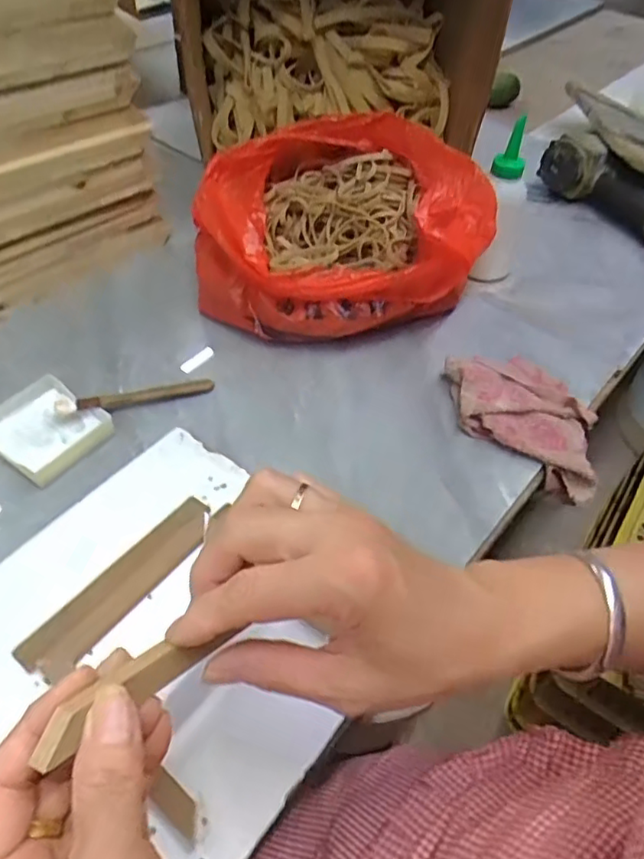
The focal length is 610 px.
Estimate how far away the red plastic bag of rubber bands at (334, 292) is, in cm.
56.4
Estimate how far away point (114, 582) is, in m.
0.381
